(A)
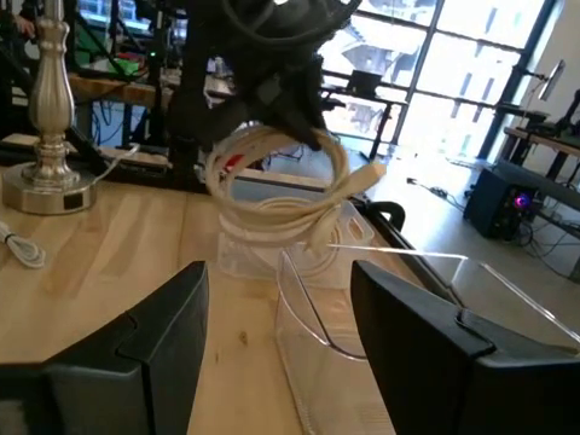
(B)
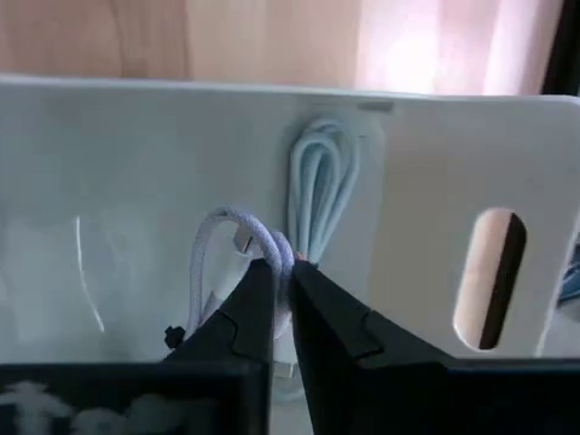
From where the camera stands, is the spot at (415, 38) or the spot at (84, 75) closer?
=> The spot at (84, 75)
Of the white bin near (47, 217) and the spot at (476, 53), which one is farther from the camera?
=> The spot at (476, 53)
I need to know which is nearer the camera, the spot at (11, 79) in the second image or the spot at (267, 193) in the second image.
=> The spot at (11, 79) in the second image
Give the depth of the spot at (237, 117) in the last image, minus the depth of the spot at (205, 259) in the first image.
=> -37.1 centimetres
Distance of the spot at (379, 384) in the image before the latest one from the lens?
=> ~9.3 centimetres
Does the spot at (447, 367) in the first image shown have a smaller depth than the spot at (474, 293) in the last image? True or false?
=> True
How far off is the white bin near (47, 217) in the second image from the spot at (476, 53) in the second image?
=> ~20.1 centimetres
